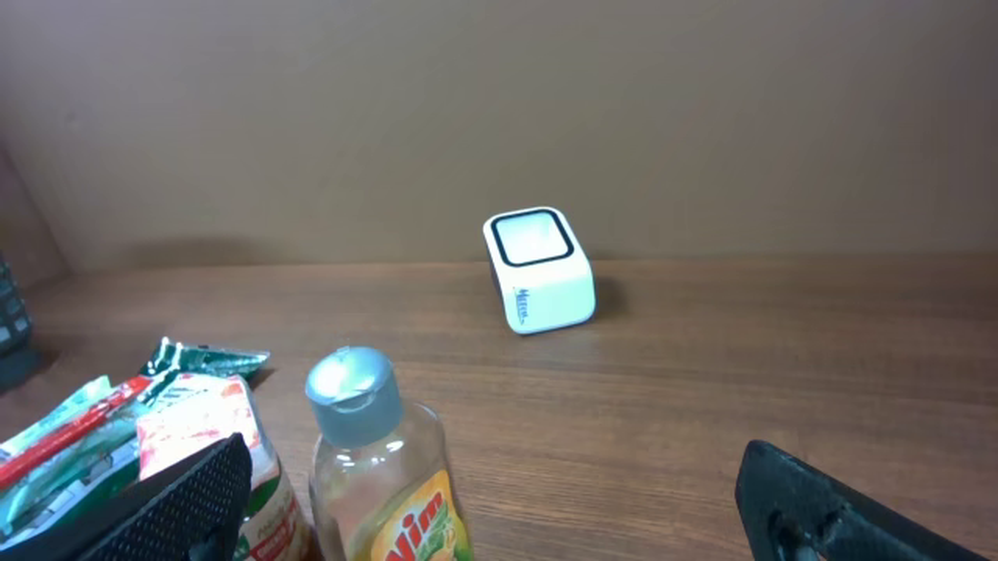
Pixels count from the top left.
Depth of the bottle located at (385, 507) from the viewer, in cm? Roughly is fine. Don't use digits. nineteen centimetres
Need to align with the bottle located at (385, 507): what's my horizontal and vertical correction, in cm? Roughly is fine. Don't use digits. left four centimetres, down eight centimetres
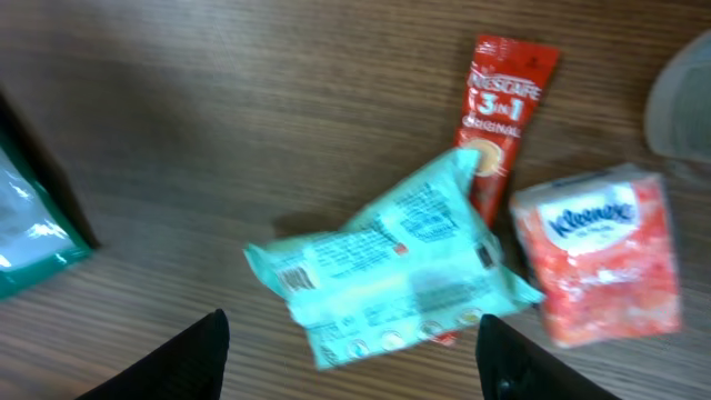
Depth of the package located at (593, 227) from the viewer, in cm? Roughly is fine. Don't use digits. fifteen centimetres
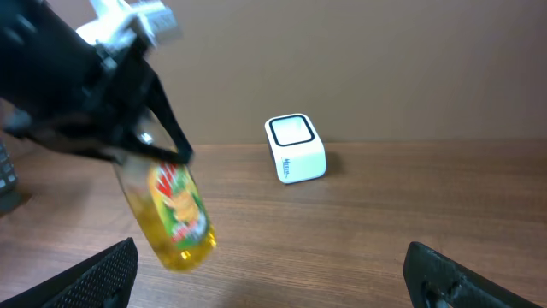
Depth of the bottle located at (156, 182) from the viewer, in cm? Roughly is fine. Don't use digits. twenty-two centimetres
